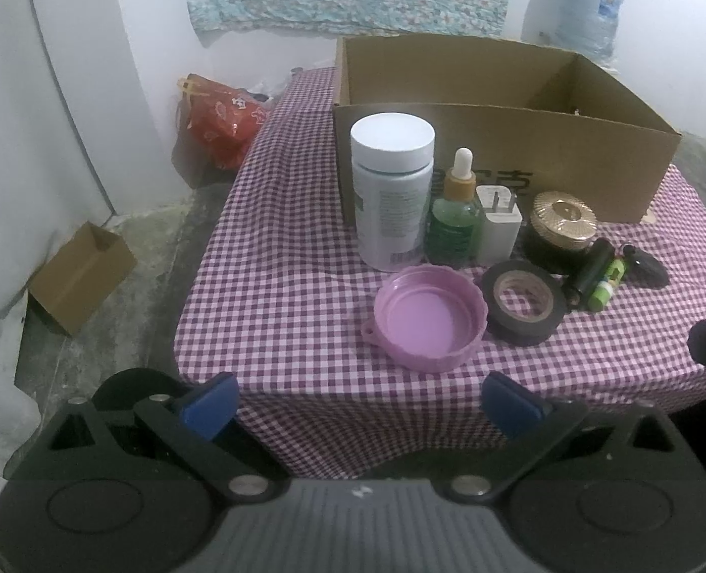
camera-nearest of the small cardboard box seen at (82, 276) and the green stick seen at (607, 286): the green stick
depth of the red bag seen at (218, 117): 93.7 centimeters
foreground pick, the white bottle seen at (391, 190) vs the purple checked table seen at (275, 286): the white bottle
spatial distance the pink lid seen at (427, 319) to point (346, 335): 5.3 centimeters
